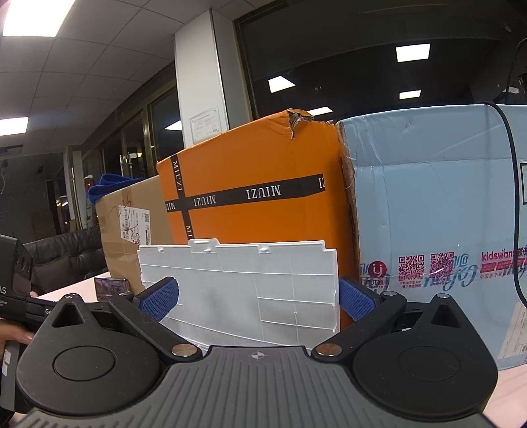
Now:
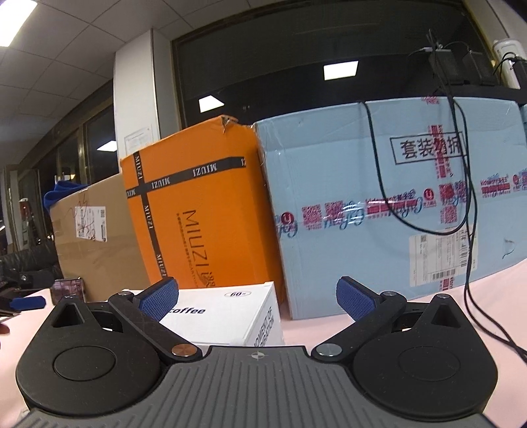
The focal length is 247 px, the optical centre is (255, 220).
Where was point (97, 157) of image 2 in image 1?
[163, 136]
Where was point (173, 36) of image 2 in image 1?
[235, 16]
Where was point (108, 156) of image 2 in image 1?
[174, 135]
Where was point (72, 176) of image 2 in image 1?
[139, 154]
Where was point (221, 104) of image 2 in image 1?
[293, 84]
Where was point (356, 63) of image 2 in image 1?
[428, 45]
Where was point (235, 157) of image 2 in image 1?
[308, 176]
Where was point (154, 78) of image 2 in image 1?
[218, 58]
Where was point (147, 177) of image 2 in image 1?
[187, 190]
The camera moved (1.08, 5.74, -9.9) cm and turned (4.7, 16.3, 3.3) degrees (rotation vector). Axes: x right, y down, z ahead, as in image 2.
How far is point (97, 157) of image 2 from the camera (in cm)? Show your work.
Match in image 1: (163, 136)
Lens distortion: too large to triangulate
Depth by eye: about 269.2 cm
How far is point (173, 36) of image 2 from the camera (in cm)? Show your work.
Match in image 1: (235, 16)
Lens distortion: too large to triangulate
Depth by eye: about 189.4 cm
